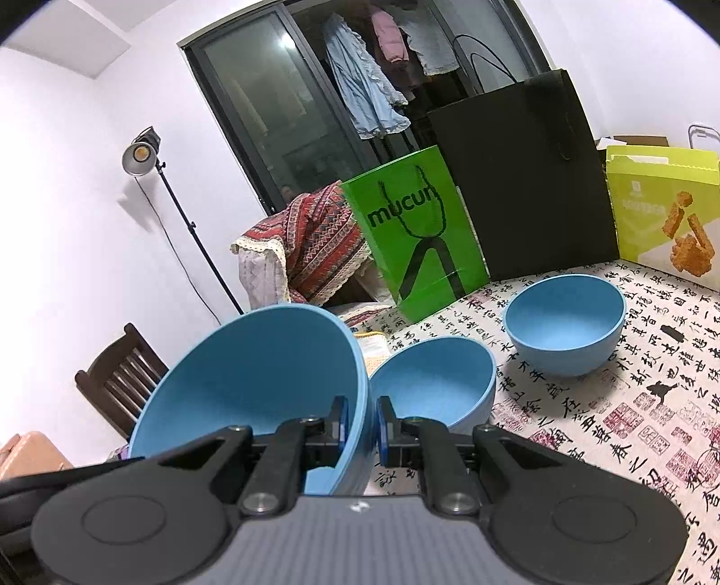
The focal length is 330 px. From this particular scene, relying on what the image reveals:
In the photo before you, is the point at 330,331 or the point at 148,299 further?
the point at 148,299

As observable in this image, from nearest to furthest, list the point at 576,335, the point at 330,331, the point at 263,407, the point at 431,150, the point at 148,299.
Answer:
the point at 330,331 < the point at 263,407 < the point at 576,335 < the point at 431,150 < the point at 148,299

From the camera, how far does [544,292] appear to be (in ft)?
1.257

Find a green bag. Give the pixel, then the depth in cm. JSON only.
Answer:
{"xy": [418, 243], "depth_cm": 54.2}

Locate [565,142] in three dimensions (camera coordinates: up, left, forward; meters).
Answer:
(0.278, -0.312, 0.385)

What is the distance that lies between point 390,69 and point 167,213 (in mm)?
2041

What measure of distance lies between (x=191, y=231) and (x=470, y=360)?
1610 mm

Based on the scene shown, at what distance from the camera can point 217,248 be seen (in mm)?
1635

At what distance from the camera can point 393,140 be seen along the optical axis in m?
2.519

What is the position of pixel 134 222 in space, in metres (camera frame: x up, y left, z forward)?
(0.533, 1.185, 1.402)

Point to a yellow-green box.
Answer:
(661, 212)

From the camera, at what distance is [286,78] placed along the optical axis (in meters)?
1.577

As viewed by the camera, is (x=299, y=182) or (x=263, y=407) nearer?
(x=263, y=407)

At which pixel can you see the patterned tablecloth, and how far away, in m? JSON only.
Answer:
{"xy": [629, 405], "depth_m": 0.249}

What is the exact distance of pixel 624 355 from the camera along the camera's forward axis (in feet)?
0.983

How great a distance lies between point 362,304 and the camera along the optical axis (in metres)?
1.208

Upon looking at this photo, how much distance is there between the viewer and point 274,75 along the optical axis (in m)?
1.554

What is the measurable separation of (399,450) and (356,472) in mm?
23

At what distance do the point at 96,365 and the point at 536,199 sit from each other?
119.8cm

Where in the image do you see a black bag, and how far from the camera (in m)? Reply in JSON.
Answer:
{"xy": [531, 180], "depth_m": 0.449}

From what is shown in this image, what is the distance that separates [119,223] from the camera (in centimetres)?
126.5
